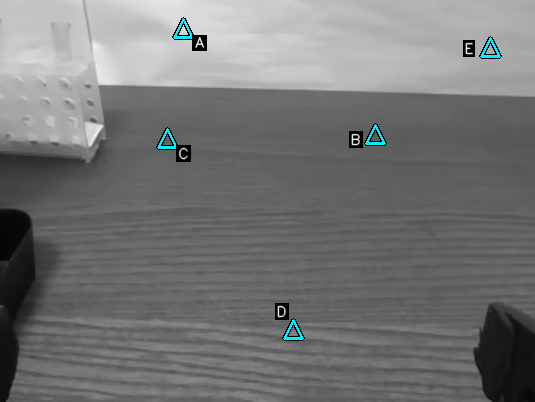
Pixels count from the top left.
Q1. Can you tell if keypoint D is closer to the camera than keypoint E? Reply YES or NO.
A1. YES

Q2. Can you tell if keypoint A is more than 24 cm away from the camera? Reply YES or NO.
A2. YES

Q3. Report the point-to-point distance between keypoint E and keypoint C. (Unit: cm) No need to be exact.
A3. 41 cm

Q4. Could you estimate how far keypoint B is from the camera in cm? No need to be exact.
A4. 54 cm

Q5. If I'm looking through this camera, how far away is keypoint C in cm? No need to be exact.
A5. 51 cm

